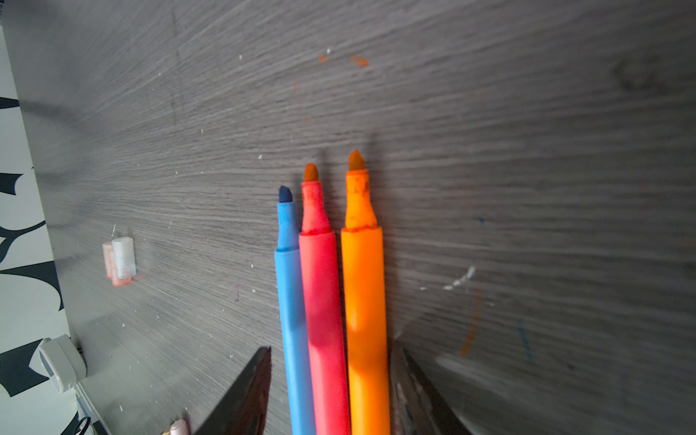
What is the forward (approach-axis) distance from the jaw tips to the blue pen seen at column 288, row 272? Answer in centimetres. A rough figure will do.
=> ~2cm
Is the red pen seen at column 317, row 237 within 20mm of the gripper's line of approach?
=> nope
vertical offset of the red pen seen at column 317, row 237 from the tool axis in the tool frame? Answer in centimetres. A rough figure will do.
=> 4cm up
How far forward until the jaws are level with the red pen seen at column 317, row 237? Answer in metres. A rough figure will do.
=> ~0.02m
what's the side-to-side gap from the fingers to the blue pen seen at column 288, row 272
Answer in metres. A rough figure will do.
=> 0.02m to the left
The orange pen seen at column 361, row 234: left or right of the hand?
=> right
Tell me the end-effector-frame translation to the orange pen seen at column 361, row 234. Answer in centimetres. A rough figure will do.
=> 1cm to the right; 4cm up; 1cm forward
